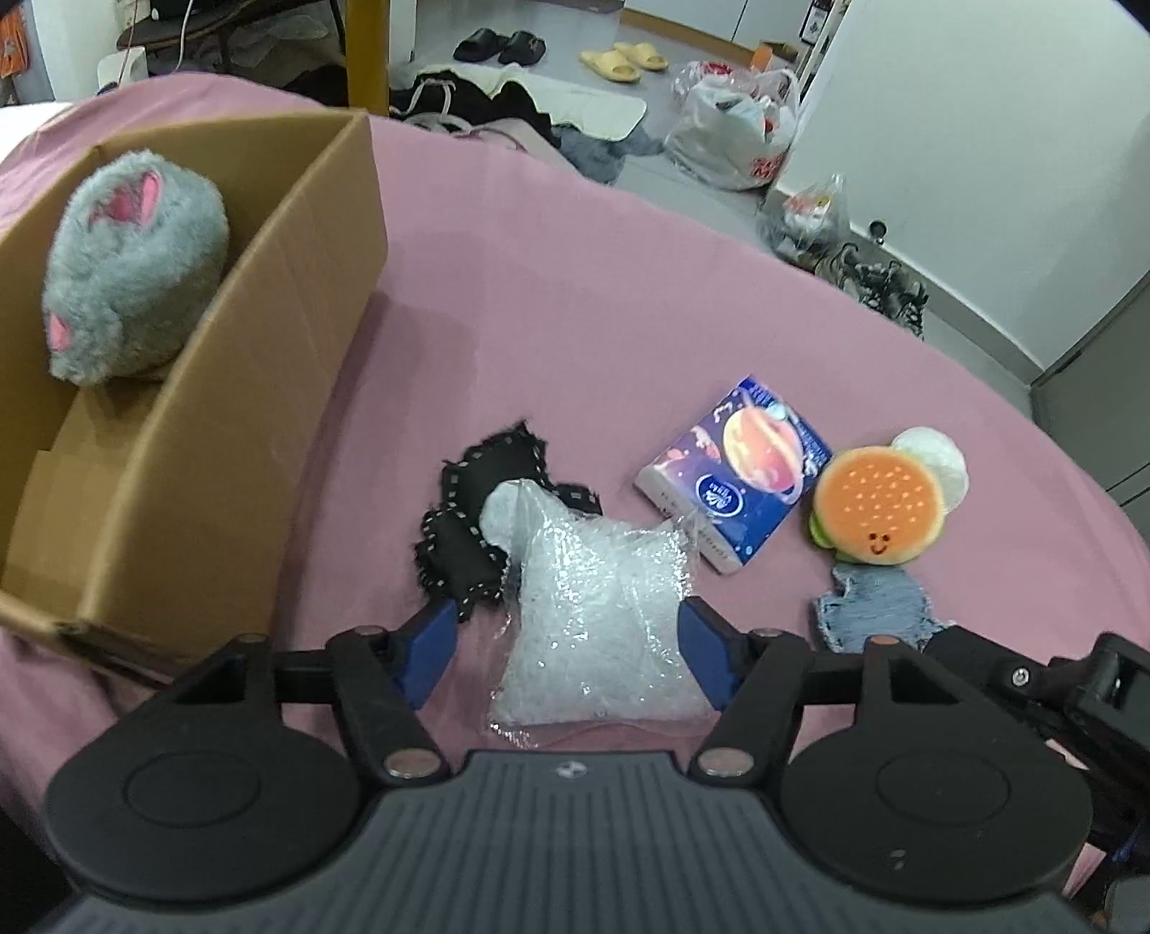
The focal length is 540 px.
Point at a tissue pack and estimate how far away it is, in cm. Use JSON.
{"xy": [740, 468], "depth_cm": 19.4}
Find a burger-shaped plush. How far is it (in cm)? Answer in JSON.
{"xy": [880, 507], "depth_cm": 18.7}
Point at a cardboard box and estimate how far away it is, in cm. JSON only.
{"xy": [149, 501], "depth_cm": 7.9}
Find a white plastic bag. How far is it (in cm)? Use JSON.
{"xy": [732, 134], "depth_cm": 92.9}
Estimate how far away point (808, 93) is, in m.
0.881
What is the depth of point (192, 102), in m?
0.281
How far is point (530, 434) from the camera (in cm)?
19.0
